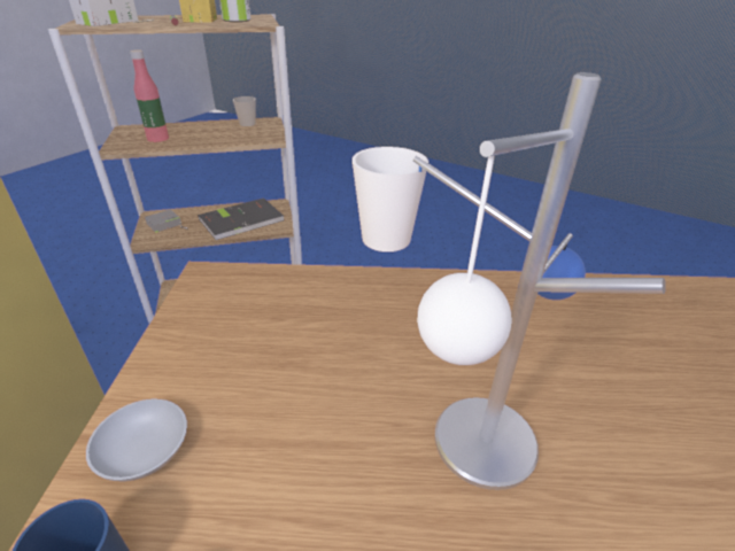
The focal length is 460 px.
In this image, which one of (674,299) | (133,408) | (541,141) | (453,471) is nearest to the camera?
(541,141)

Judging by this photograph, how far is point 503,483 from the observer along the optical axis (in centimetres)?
55.7

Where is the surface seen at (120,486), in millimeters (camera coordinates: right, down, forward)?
(-304, 259, 559)

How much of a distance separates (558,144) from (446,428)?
1.322 feet

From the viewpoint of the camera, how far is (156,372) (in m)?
0.709

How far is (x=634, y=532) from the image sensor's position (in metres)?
0.526

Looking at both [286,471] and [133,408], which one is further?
[133,408]

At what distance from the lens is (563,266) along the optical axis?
0.526m

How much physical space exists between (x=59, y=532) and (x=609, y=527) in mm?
590

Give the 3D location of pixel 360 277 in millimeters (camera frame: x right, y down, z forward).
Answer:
(-15, 4, 927)

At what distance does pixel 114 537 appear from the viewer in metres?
0.428

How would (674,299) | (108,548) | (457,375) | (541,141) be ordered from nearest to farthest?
(541,141) < (108,548) < (457,375) < (674,299)

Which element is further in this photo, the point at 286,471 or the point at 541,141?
the point at 286,471

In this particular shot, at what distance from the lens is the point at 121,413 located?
61.5 centimetres

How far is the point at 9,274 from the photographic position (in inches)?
35.54

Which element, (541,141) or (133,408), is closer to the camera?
(541,141)

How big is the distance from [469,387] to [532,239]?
337 mm

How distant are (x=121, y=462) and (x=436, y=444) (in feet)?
1.336

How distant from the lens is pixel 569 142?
0.369m

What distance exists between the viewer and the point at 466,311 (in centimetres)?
30.0

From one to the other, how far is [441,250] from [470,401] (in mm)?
1935

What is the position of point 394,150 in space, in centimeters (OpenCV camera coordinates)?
(3.2, -14.8, 54.2)

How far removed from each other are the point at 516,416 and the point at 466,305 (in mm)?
406
